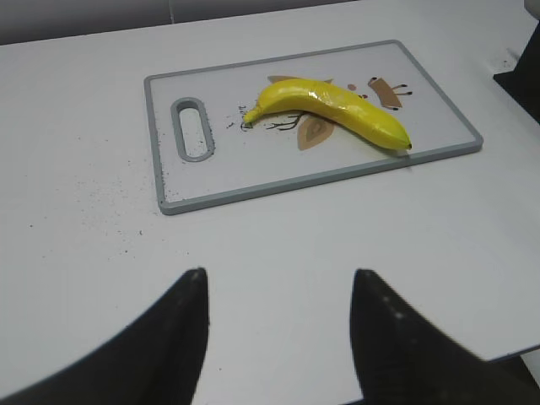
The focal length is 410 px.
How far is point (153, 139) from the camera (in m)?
0.483
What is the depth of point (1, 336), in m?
0.346
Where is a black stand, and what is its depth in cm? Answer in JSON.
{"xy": [520, 83], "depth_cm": 51.1}
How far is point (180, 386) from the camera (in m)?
0.092
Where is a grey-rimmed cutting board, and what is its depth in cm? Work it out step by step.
Pixel: (256, 162)
Edges: (152, 147), (441, 89)
Apparent span = sqrt((441 - 152)**2 + (147 - 89)**2) = 295 px
Real span ~ 35.9 cm
Distance from the camera = focal length * real span / apparent span = 410 * 35.9 / 295 = 49.9 cm
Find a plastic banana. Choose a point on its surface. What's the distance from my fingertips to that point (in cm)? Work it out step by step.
Where the fingertips would meet: pixel (280, 302), depth ~ 12.0 cm
Plastic banana: pixel (326, 100), depth ~ 46.8 cm
Ahead = object depth - fingertip depth = 46.8 - 12.0 = 34.8 cm
Right of the fingertips ~ 5.9 cm
Down from the fingertips ~ -13.4 cm
Distance = sqrt(ahead**2 + right**2 + down**2) = sqrt(34.8**2 + 5.9**2 + (-13.4)**2) = 37.8 cm
